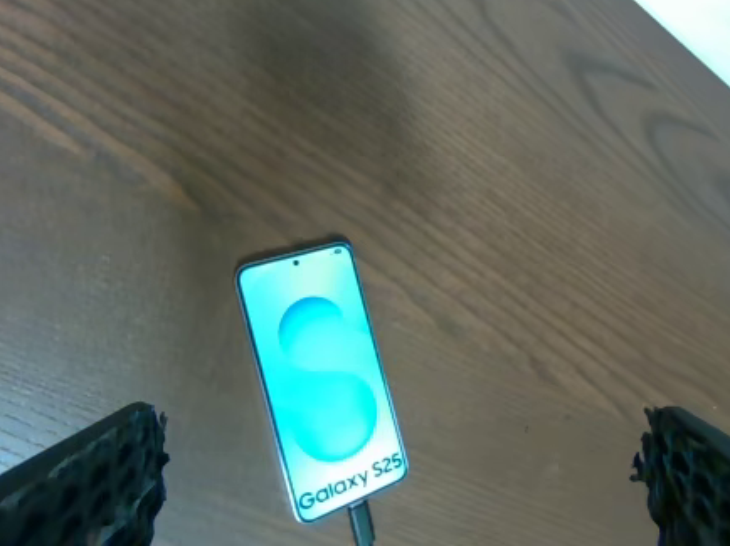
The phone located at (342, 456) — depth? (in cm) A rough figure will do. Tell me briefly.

The z-distance from the camera to the phone located at (342, 456) is 31 cm.

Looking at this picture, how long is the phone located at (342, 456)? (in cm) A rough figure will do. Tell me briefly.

The maximum extent of the phone located at (342, 456) is roughly 15 cm.

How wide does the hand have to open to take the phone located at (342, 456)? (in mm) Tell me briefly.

Side to side, the width of the phone located at (342, 456) is about 69 mm.

